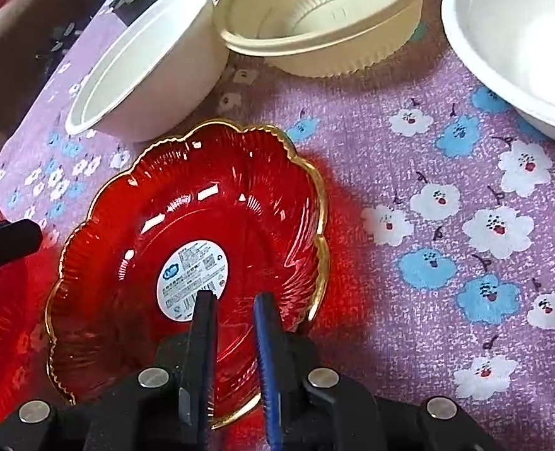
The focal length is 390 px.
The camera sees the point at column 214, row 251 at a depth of one hundred ninety-one millimetres.
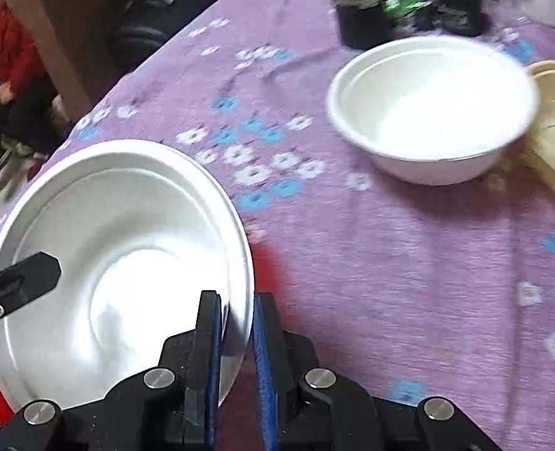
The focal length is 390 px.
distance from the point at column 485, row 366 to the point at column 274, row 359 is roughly one hundred fifty-four millimetres
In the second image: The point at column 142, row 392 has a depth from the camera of seventy-six millimetres.
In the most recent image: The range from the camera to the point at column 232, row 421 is one hundred ninety-one millimetres.
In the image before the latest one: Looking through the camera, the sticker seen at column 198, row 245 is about one hundred ninety-eight millimetres away.
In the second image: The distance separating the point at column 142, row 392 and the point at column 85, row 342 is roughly one hundred twenty-five millimetres.
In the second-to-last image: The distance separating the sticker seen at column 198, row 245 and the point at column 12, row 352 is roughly one hundred sixty-four millimetres.
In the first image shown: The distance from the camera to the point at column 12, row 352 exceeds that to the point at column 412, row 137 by forty-three millimetres.
